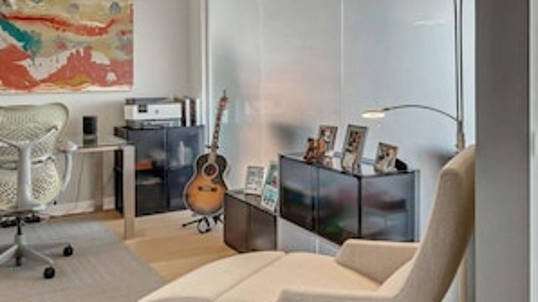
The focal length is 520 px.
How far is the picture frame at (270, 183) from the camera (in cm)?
338.3
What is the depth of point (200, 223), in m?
4.113
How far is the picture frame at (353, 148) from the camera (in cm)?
278.1
